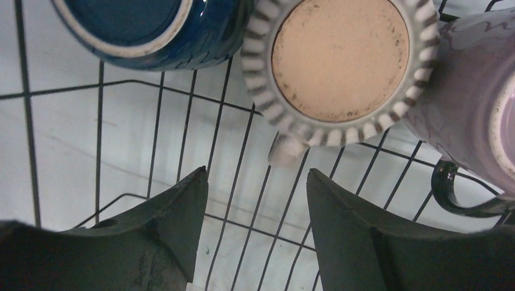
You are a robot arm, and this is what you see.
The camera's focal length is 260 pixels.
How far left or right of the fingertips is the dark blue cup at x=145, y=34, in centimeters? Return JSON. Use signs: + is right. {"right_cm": -5.0}
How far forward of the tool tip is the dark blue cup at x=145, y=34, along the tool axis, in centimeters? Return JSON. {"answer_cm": 3.2}
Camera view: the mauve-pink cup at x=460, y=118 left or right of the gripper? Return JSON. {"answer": "right"}
